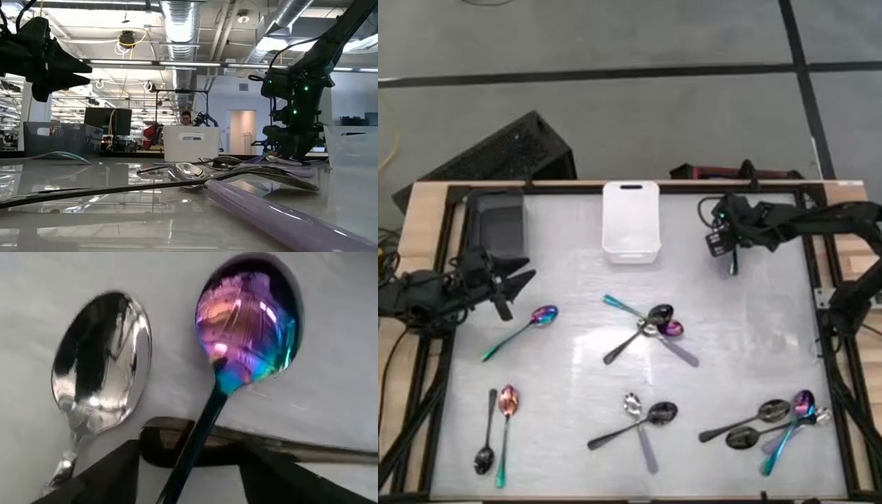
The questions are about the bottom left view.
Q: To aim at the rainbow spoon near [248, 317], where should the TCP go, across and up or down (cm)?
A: 1.9 cm to the right / 4.9 cm up
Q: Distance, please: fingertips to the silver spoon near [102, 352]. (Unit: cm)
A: 5.0 cm
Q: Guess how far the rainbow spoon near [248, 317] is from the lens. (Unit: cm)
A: 9.9 cm
